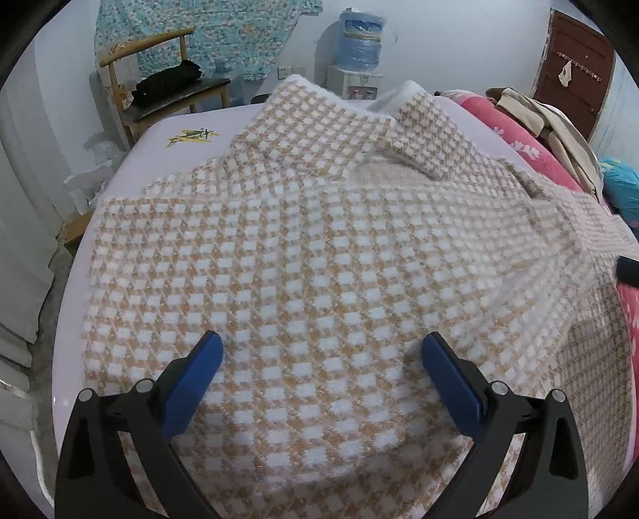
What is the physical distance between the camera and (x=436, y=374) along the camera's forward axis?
0.290ft

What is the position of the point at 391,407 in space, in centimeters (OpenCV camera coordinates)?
(3.2, 6.2, 9.4)

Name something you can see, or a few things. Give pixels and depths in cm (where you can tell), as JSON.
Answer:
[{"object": "pale bed sheet", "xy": [160, 136], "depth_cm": 24.7}, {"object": "water dispenser", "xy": [356, 60]}, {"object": "wooden chair", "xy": [168, 92], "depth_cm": 60.4}, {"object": "pink floral blanket", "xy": [519, 140]}, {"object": "brown door", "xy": [575, 72]}, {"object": "checked garment", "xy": [304, 256], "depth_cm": 13.8}]

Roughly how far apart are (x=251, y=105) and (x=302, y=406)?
39.1 cm

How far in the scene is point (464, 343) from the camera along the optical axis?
0.348 feet

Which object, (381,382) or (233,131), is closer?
(381,382)

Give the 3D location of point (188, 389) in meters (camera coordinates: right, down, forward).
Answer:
(-0.047, 0.044, 0.072)

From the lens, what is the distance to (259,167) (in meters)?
0.18

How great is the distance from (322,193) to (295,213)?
0.03m

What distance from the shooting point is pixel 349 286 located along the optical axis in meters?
0.13

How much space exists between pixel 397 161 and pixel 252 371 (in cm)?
21.2

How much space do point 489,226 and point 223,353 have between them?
0.708 ft

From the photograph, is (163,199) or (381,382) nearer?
(381,382)

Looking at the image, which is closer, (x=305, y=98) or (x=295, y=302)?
(x=295, y=302)

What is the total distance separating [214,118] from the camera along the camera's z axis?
277 mm

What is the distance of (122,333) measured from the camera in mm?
99

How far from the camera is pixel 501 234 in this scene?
0.553 feet

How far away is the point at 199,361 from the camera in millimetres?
82
